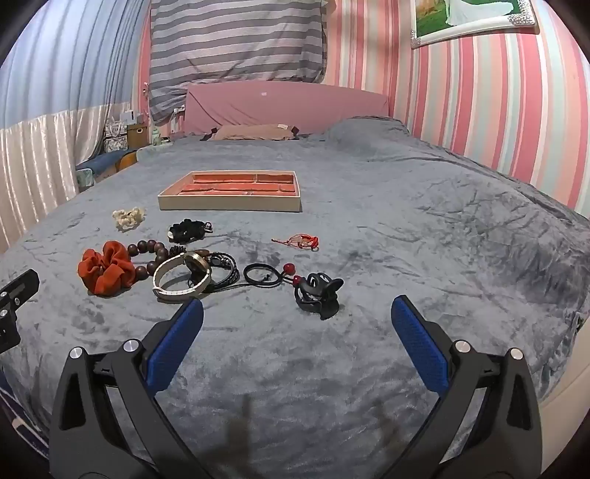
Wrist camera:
Input: Who's closer to the camera, the black scrunchie seen at (x=189, y=231) or the surface at (x=249, y=63)? Answer in a sentence.
Output: Looking at the black scrunchie seen at (x=189, y=231) and the surface at (x=249, y=63), what sits nearer the lens is the black scrunchie seen at (x=189, y=231).
Input: Of the jewelry tray seen at (x=229, y=205) and the orange scrunchie seen at (x=107, y=272), which sits deeper in the scene? Answer in a sentence.
Output: When the jewelry tray seen at (x=229, y=205) and the orange scrunchie seen at (x=107, y=272) are compared by camera distance, the farther is the jewelry tray.
Input: Give me the range from the camera to the white-strap watch seen at (x=182, y=277). Answer in a sentence.
Output: The camera sees the white-strap watch seen at (x=182, y=277) at a depth of 284 millimetres.
Input: Let me know the depth of the cream scrunchie seen at (x=128, y=218). Answer in a sentence.
Output: The cream scrunchie seen at (x=128, y=218) appears at a camera distance of 373 millimetres.
Input: Check whether the surface at (x=331, y=141) lies at a greater depth than the surface at (x=225, y=235).
Output: yes
Input: The surface at (x=330, y=107) closer than 3000 millimetres to the lens?
Output: yes
Input: Estimate the true distance between the black scrunchie seen at (x=189, y=231) and the jewelry tray seen at (x=229, y=205). Answer in a sentence.
Output: In the real scene, the black scrunchie seen at (x=189, y=231) and the jewelry tray seen at (x=229, y=205) are separated by 135 millimetres, point to point.
